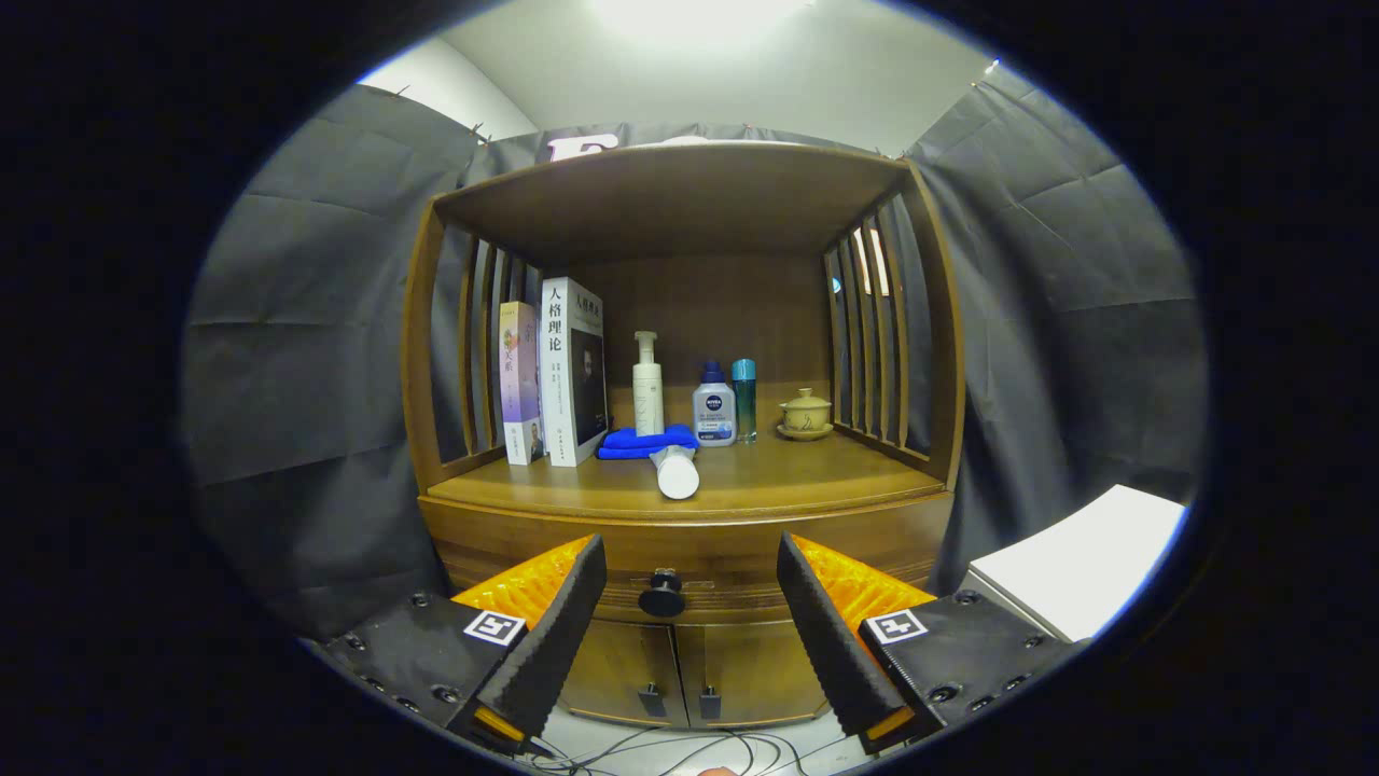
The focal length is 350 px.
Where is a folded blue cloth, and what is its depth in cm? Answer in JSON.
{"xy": [646, 442], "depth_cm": 46.1}
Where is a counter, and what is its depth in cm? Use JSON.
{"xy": [796, 473], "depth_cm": 36.3}
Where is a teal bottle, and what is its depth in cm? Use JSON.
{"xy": [744, 398], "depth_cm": 52.2}
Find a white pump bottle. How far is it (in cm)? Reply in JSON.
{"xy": [646, 385], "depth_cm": 51.5}
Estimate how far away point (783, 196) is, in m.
0.37
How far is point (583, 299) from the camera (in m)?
0.47
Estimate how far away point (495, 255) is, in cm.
42.4
